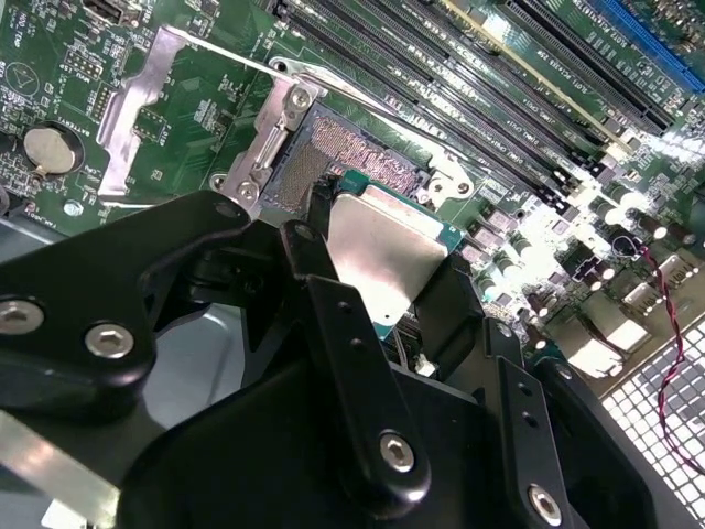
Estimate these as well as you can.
Between the cpu at pixel (375, 248) and the surface at (454, 304), the distance is 3.3 cm.
The surface at (537, 239) sits 21.5 cm from the camera.
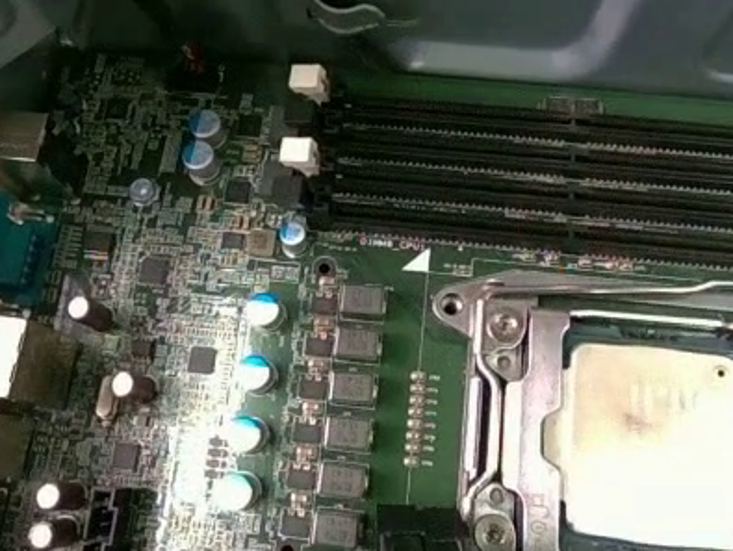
Between the cpu cover at pixel (514, 407) and the surface at (264, 397), the distance is 5.8 cm.
The cpu cover at pixel (514, 407) sits 16.9 cm from the camera.
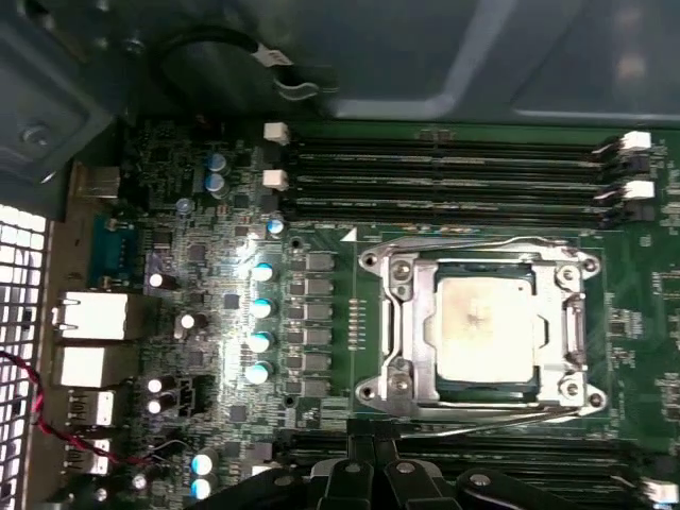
Between the cpu cover at pixel (563, 320) and the surface at (91, 465), the distance is 19.4 cm.
The cpu cover at pixel (563, 320) sits 17.1 cm from the camera.
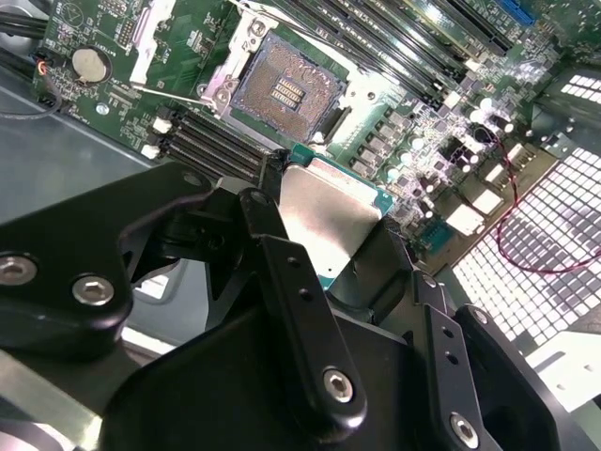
Between the cpu at pixel (329, 211) and the thin metal lever at pixel (174, 94), the distance is 15.5 cm.
The thin metal lever at pixel (174, 94) sits 24.2 cm from the camera.
